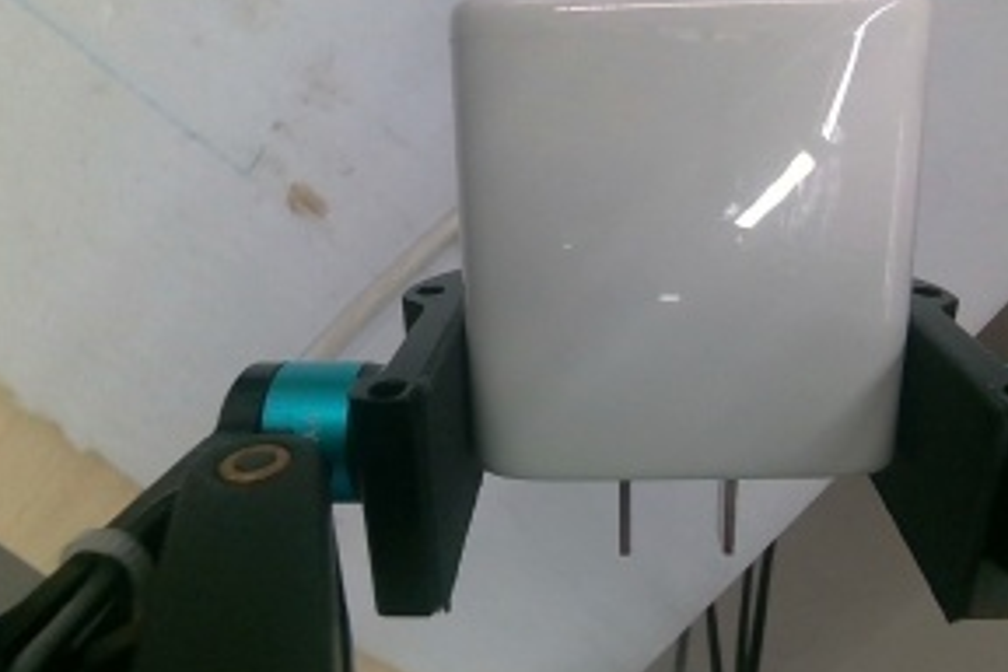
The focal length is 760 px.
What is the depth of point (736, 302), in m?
0.088
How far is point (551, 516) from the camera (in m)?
0.305
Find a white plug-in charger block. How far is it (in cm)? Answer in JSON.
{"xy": [691, 117], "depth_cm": 8.3}
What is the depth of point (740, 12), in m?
0.081
